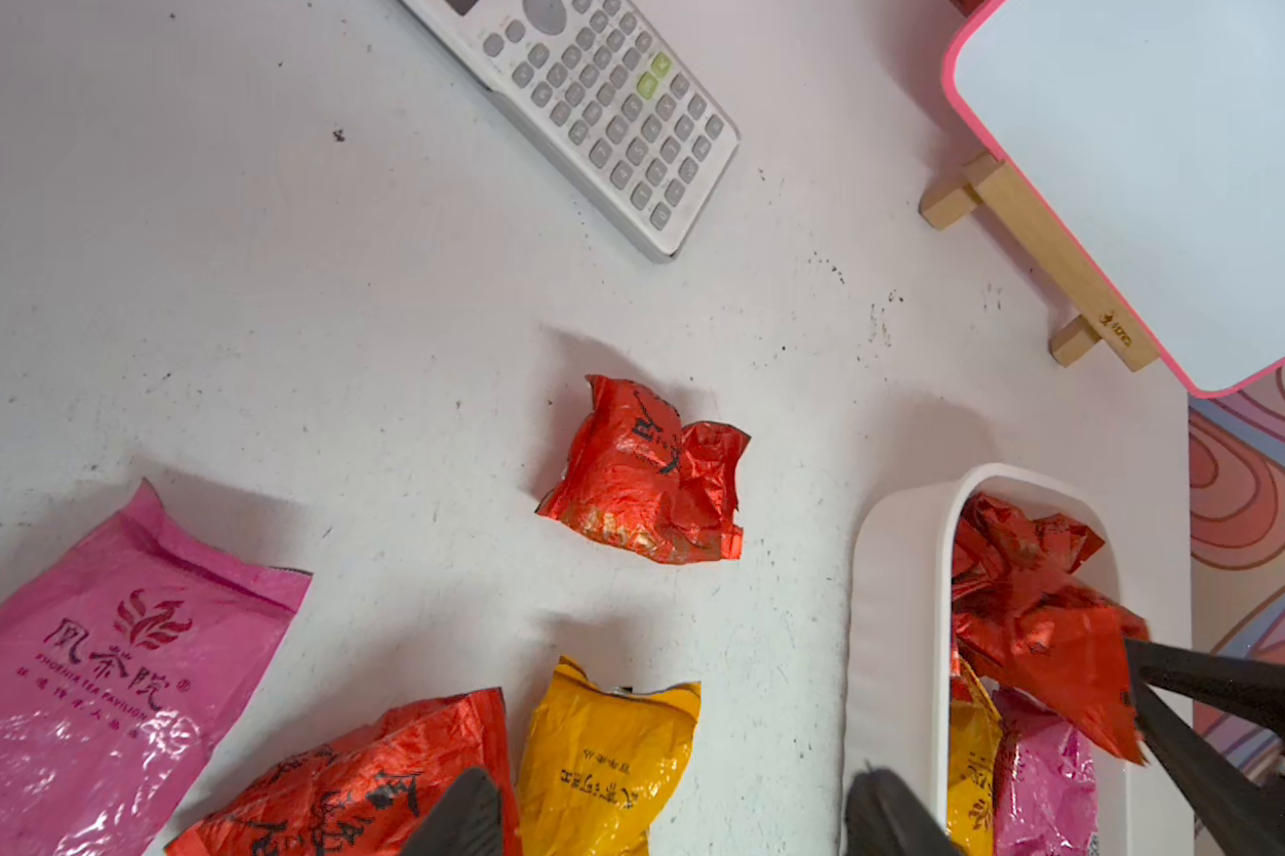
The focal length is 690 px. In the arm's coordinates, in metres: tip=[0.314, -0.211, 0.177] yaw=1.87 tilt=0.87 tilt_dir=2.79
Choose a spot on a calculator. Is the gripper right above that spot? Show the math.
Calculator: pixel (535, 16)
Where the gripper would land: (382, 664)
Gap right in the picture ≈ 0.036 m
Gap up in the picture ≈ 0.229 m
Picture right, in the arm's axes = (cos(yaw), sin(yaw)) = (cos(1.87), sin(1.87)) = (-0.295, 0.956)
Picture up, in the arm's axes = (-sin(yaw), cos(yaw)) = (-0.956, -0.295)
Move = gap right * picture right + gap up * picture up = 0.036 * (-0.295, 0.956) + 0.229 * (-0.956, -0.295) = (-0.230, -0.033) m
Target = tip + move = (0.314, -0.211) + (-0.230, -0.033) = (0.084, -0.244) m
Length of the move = sqrt((-0.230)^2 + (-0.033)^2) = 0.232 m
Lined up (within 0.02 m)? 0.232 >= 0.02, so no
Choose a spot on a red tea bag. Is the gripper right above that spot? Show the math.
Red tea bag: pixel (644, 495)
Where the gripper would land: (382, 664)
Gap right in the picture ≈ 0.080 m
Gap up in the picture ≈ 0.054 m
Picture right, in the arm's axes = (cos(yaw), sin(yaw)) = (cos(1.87), sin(1.87)) = (-0.295, 0.956)
Picture up, in the arm's axes = (-sin(yaw), cos(yaw)) = (-0.956, -0.295)
Move = gap right * picture right + gap up * picture up = 0.080 * (-0.295, 0.956) + 0.054 * (-0.956, -0.295) = (-0.075, 0.061) m
Target = tip + move = (0.314, -0.211) + (-0.075, 0.061) = (0.239, -0.150) m
Length of the move = sqrt((-0.075)^2 + 0.061^2) = 0.097 m
Lined up (within 0.02 m)? 0.097 >= 0.02, so no
